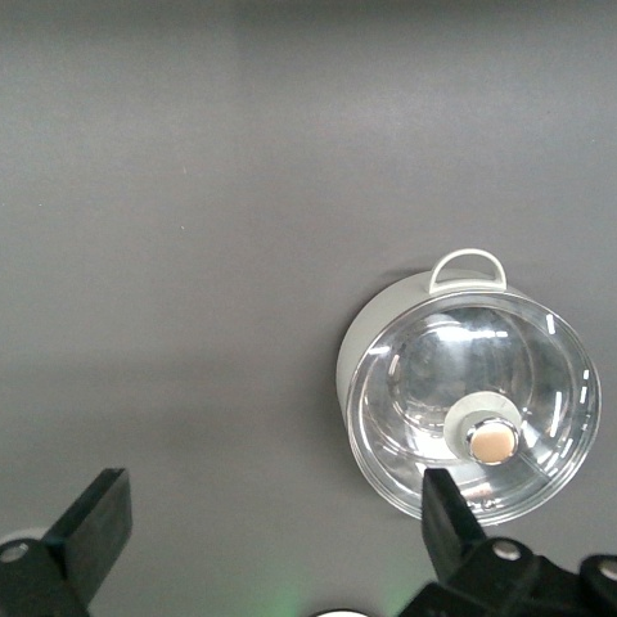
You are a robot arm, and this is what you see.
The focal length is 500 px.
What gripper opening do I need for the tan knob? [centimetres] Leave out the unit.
4.3
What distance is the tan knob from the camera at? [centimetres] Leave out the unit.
41.8
